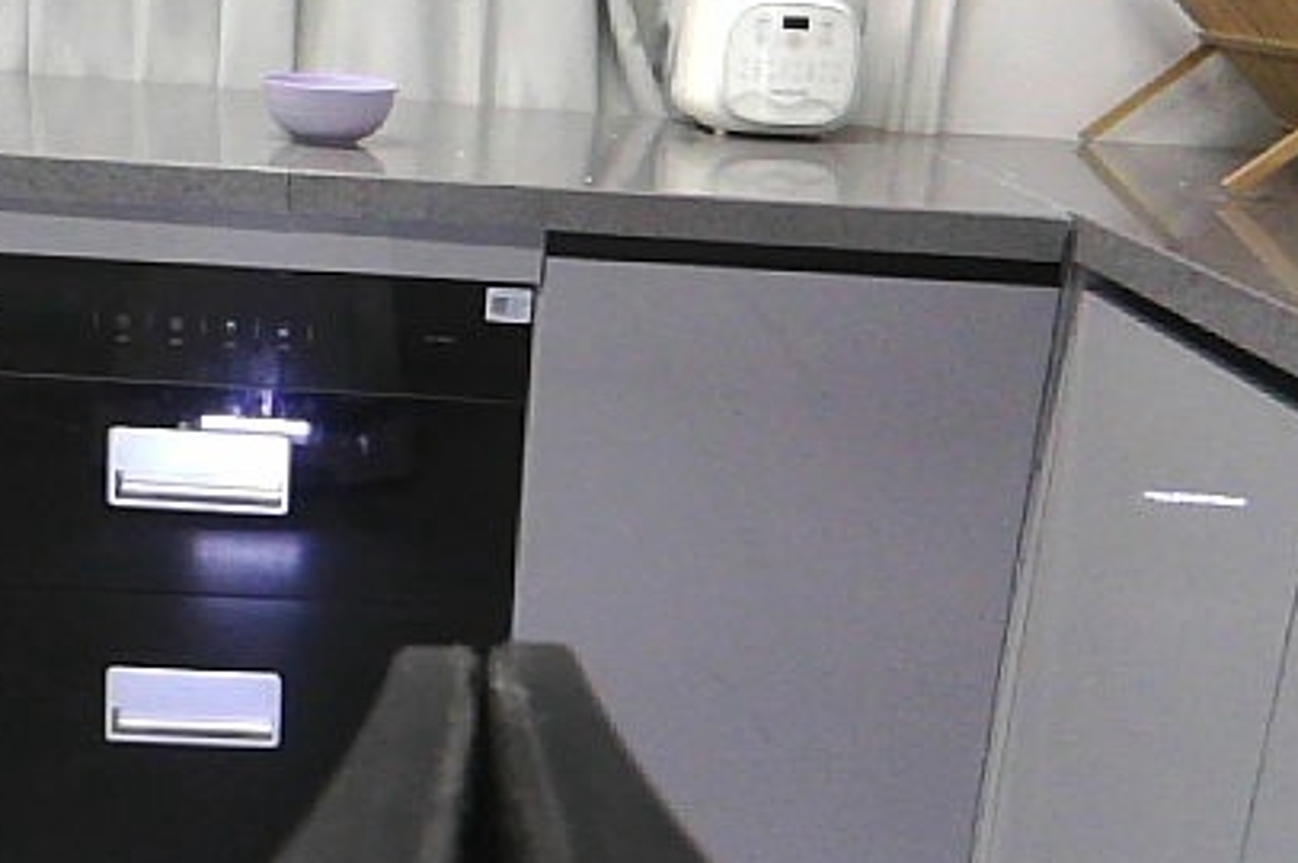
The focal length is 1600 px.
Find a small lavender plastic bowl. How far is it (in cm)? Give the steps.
Pixel: (321, 110)
Edge pixels: (268, 104), (389, 113)
Apparent size = √((389 - 268)² + (113 - 104)²) = 121 px
Actual size ≈ 11.4 cm
Distance from the camera = focal length · actual size / apparent size = 1600 · 11.4 / 121 = 150.7 cm
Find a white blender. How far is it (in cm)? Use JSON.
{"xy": [768, 17], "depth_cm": 176.7}
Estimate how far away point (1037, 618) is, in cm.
145.6
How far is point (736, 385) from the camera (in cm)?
144.1
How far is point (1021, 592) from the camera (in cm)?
148.7
